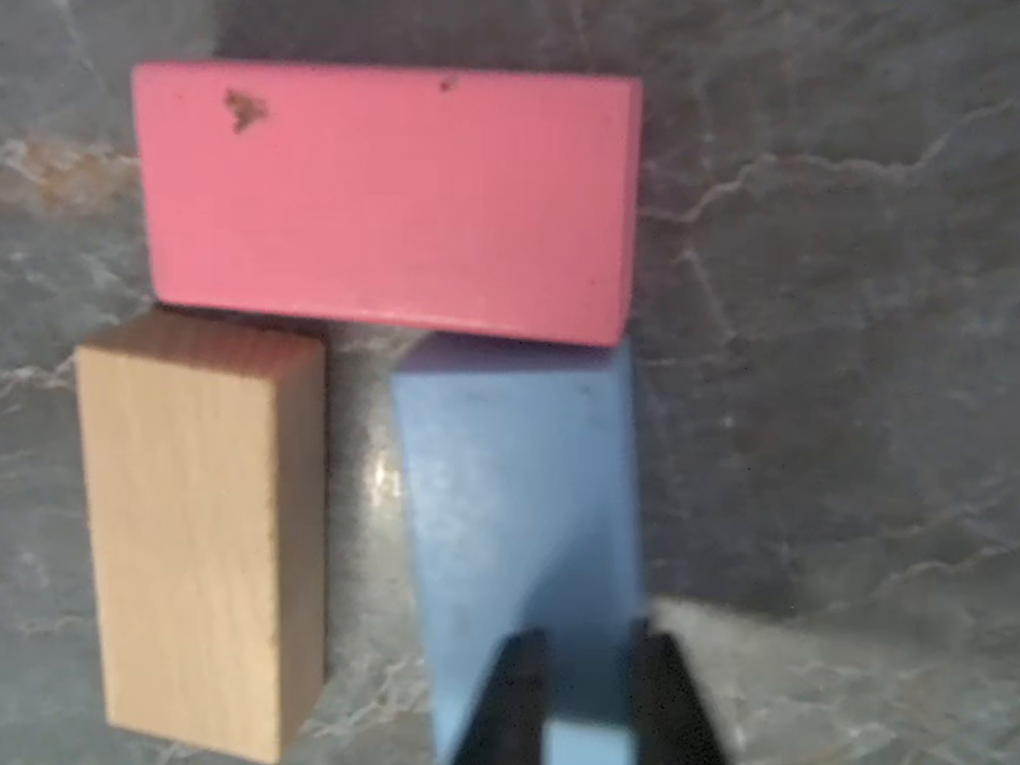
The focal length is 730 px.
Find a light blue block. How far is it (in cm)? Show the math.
Position in the image: (521, 475)
Endpoints: (416, 578), (639, 565)
Size in pixels = sqrt((639 - 416)^2 + (578 - 565)^2) = 223 px
Actual size ≈ 2.8 cm
Depth = focal length * actual size / size in pixels = 730 * 2.8 / 223 = 9.2 cm
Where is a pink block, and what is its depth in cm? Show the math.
Position in the image: (406, 197)
Endpoints: (143, 189), (634, 213)
Size in pixels = sqrt((634 - 143)^2 + (213 - 189)^2) = 492 px
Actual size ≈ 6.1 cm
Depth = focal length * actual size / size in pixels = 730 * 6.1 / 492 = 9.1 cm
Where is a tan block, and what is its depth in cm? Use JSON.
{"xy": [198, 394], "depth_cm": 9.7}
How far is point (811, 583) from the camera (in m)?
0.104
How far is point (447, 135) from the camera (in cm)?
8.2
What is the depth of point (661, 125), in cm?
9.3
